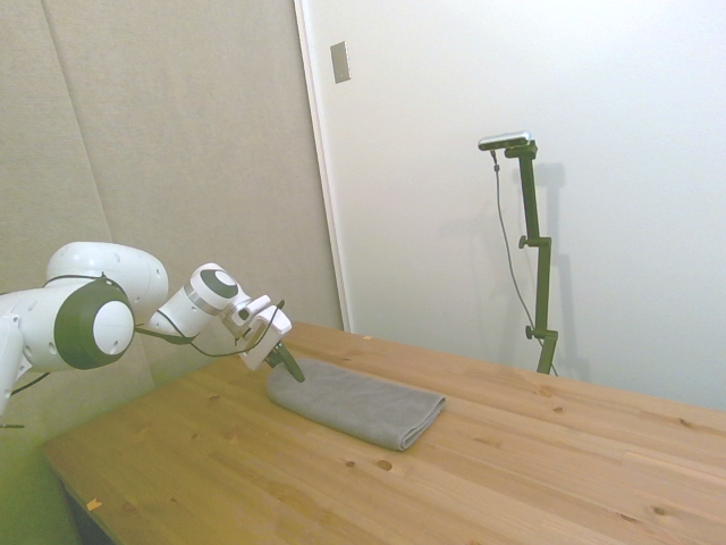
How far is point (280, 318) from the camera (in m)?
0.979
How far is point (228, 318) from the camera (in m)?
1.013
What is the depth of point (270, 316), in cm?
97.2
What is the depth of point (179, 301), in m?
0.934
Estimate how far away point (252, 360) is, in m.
1.066
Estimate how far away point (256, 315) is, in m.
0.977
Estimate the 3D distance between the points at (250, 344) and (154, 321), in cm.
24.2
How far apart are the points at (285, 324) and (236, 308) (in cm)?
12.6
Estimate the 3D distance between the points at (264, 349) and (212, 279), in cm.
20.1
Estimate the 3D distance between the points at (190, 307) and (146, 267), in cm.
22.3
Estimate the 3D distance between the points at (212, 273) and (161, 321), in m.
0.140
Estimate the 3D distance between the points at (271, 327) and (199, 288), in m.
0.172
